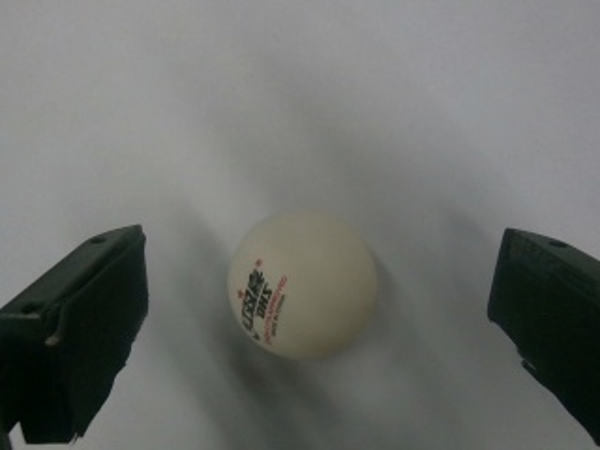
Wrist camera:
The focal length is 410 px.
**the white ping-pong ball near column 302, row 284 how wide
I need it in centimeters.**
3.9 cm.

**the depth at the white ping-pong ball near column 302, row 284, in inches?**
3.8 in.

